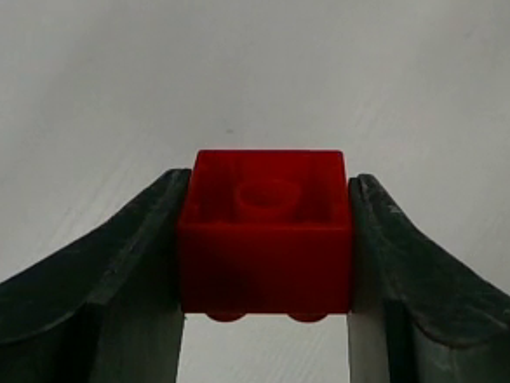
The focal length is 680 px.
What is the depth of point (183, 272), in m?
0.123
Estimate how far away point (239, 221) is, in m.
0.123
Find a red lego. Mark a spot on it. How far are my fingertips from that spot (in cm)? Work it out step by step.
Where the fingertips would meet: pixel (263, 189), depth ~ 14.9 cm
Red lego: pixel (263, 230), depth ~ 11.9 cm
Forward = object depth - fingertip depth = 11.9 - 14.9 = -3.0 cm
Right of the fingertips ~ 0.1 cm
Down from the fingertips ~ 0.4 cm
Distance = sqrt(forward**2 + right**2 + down**2) = sqrt((-3.0)**2 + 0.1**2 + 0.4**2) = 3.0 cm
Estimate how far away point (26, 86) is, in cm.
36.0
